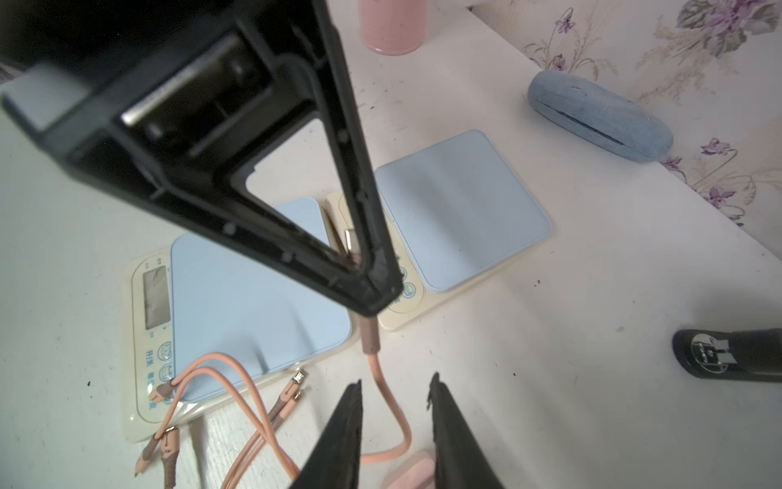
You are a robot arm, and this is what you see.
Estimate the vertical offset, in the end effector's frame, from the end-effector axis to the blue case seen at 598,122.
Shift 6.4cm up.
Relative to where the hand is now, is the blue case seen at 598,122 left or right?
Hmm, right.
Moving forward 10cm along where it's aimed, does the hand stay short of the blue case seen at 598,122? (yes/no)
Yes
